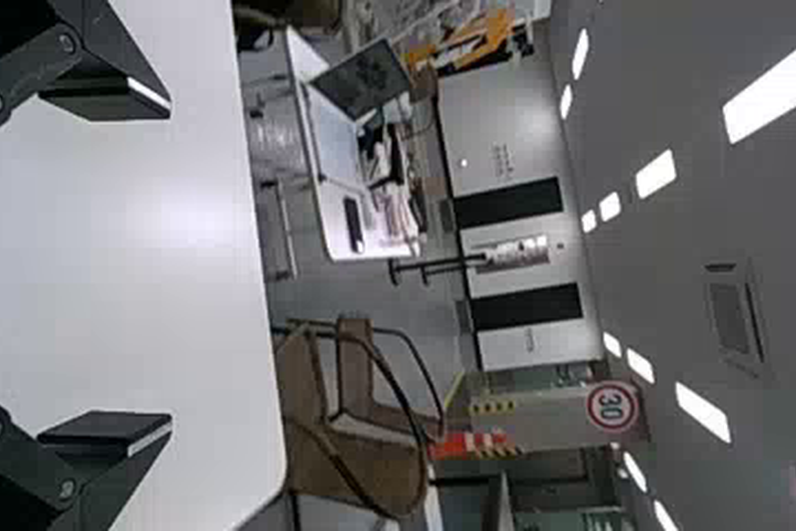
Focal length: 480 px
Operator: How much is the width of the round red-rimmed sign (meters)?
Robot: 0.44 metres
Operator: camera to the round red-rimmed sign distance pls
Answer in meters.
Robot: 4.41 metres
